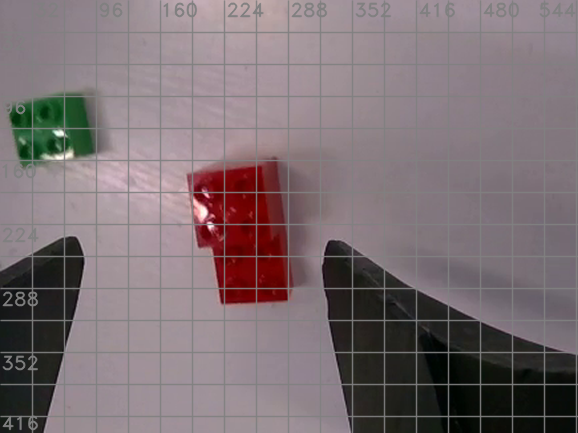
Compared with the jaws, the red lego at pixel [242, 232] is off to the right.
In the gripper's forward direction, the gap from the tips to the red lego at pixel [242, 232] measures 4 centimeters.
